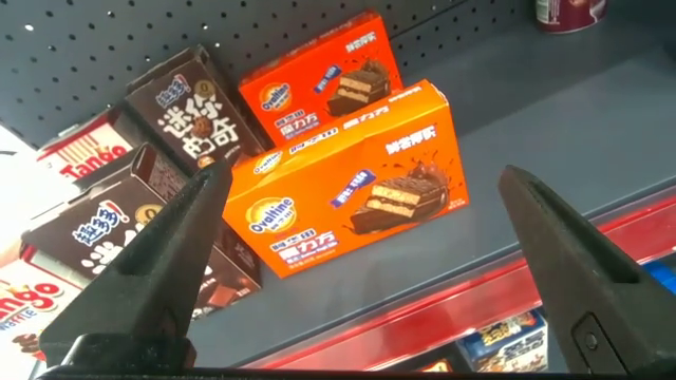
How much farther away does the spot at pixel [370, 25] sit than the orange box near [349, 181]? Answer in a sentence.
It's 12.2 centimetres farther away.
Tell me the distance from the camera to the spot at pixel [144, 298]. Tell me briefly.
About 7.3 centimetres.
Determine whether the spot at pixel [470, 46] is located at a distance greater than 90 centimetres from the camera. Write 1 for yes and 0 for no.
0
